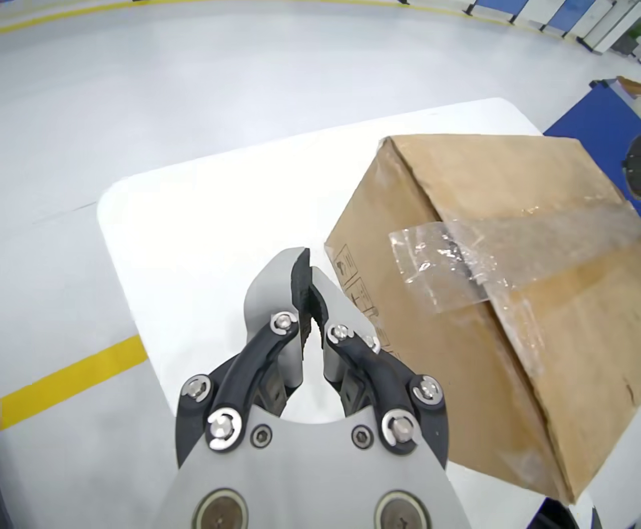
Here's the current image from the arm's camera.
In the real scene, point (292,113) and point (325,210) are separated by 1.39 m, point to point.
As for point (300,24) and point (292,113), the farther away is point (300,24).
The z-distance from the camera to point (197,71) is 1.39 m.
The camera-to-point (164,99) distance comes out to 1.24 m.
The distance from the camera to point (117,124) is 1.12 m.
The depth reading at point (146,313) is 0.23 m.
